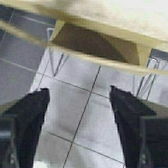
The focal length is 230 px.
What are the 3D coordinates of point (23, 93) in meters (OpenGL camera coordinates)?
(-0.335, -0.053, -1.247)

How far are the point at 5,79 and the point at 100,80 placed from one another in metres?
0.53

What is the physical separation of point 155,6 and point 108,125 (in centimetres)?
76.5

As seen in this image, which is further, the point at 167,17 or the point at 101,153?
the point at 101,153

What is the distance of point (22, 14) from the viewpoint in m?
1.31

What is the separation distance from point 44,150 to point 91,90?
405 mm

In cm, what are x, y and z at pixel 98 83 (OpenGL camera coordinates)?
(7.6, 0.3, -120.9)

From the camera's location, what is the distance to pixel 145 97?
117.4 cm

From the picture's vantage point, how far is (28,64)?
126.3cm

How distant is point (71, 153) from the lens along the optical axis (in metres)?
1.18

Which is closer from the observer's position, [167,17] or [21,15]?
[167,17]

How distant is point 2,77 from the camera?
127.0 centimetres

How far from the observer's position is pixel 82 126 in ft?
3.90

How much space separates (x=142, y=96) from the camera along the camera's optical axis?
117.1 centimetres

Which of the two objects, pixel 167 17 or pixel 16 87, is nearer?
pixel 167 17

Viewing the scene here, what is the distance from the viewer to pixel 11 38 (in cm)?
129.5

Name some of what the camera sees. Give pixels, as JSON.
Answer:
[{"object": "chair", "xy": [97, 46]}]

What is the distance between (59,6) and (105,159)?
0.85m
